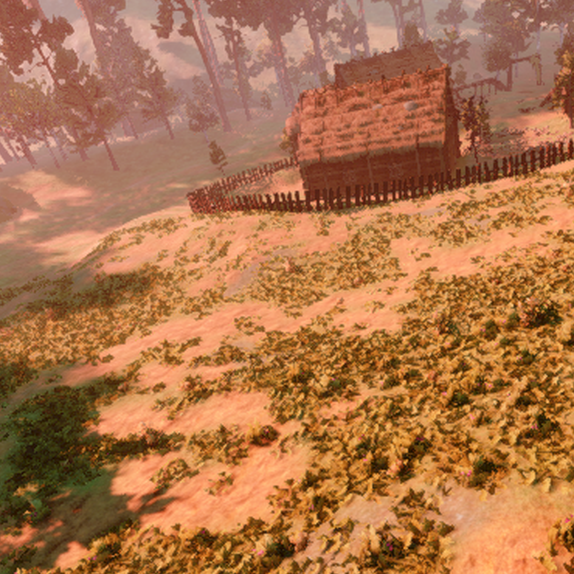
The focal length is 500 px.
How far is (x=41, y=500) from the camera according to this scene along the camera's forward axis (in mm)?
13210

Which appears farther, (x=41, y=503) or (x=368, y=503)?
(x=41, y=503)

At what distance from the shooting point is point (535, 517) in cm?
651

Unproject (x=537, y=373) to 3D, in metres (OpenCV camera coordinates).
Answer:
(5.55, 1.89, 10.21)

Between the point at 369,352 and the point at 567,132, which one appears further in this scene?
the point at 567,132

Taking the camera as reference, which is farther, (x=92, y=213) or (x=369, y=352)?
(x=92, y=213)

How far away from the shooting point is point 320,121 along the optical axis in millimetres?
43416

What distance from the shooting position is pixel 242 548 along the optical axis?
9032 millimetres

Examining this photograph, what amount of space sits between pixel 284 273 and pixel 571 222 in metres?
13.6

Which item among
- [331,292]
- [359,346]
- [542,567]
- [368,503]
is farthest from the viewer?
[331,292]

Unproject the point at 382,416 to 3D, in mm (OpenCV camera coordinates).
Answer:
(2250, 3037, 11150)

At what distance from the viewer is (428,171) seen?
39.8m

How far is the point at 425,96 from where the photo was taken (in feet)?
130

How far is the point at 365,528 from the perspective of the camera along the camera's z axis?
794 cm

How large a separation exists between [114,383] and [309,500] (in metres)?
11.3

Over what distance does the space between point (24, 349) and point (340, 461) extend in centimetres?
1951

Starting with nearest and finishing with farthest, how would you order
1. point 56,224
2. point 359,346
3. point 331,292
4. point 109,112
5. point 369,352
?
point 369,352 < point 359,346 < point 331,292 < point 56,224 < point 109,112

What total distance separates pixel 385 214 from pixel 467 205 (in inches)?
186

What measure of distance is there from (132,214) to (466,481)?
46.8 m

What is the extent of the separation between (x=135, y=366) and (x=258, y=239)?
38.7 feet

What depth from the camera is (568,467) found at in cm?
720

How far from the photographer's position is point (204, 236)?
102ft

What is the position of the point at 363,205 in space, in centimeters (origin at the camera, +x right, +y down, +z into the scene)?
(502, -505, 3186)
